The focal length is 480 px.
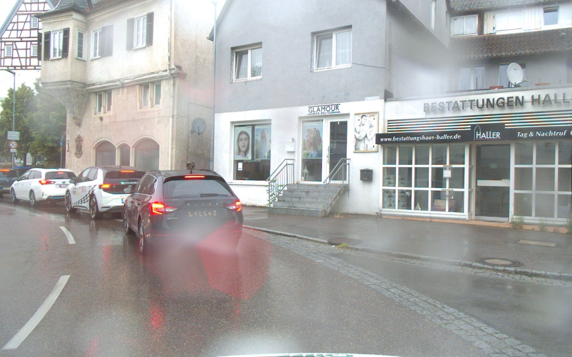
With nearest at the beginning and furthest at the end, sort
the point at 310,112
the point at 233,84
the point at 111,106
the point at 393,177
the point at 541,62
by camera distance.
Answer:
the point at 393,177, the point at 310,112, the point at 233,84, the point at 541,62, the point at 111,106

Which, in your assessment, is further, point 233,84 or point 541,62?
point 541,62

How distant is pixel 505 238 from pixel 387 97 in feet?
20.6

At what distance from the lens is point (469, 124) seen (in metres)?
15.0

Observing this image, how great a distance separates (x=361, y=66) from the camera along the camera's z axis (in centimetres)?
1627

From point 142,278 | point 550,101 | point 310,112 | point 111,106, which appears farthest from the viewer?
point 111,106

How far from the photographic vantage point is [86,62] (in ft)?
84.4

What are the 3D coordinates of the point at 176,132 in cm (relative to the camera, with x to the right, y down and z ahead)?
(-514, -184, 2171)

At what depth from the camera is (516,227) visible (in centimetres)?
1307

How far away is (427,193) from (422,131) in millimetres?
1895

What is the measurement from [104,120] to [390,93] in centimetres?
1612

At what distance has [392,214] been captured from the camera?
15.2m

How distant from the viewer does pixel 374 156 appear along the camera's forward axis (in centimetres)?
1596

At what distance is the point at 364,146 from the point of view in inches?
635

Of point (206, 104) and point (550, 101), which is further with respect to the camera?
point (206, 104)

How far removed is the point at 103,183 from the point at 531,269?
1134 cm

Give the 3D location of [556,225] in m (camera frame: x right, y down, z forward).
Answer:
(6.93, 1.23, 12.56)

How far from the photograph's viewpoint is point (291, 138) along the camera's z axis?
17.8 metres

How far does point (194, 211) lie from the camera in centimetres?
805

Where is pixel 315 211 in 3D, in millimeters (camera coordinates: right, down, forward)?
(786, 1081, 15198)

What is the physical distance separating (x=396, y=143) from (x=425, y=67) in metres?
5.98

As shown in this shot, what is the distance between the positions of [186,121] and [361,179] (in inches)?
381

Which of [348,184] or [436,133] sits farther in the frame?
[348,184]
